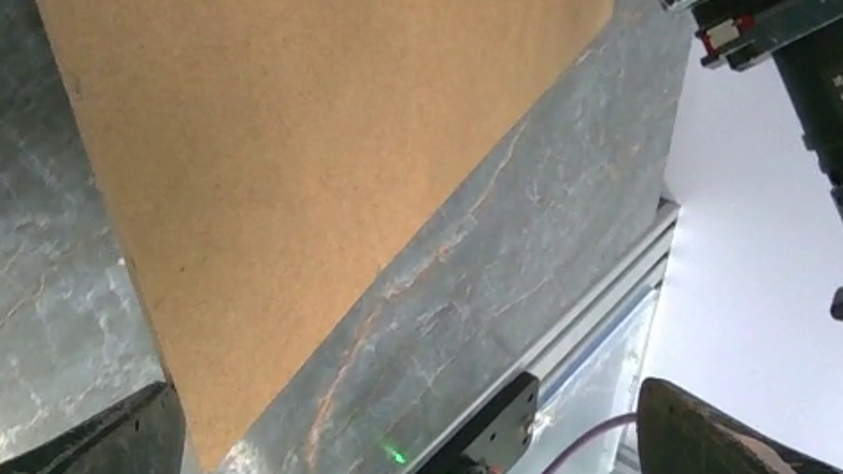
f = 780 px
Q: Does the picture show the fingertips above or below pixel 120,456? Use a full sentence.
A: The fingertips appear above pixel 120,456 in the picture.
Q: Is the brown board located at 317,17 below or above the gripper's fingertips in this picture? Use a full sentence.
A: In the picture, the brown board located at 317,17 is above the gripper's fingertips.
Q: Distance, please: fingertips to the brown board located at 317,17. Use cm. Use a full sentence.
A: Distance from the claw tips to the brown board located at 317,17 is estimated at 12 centimetres.
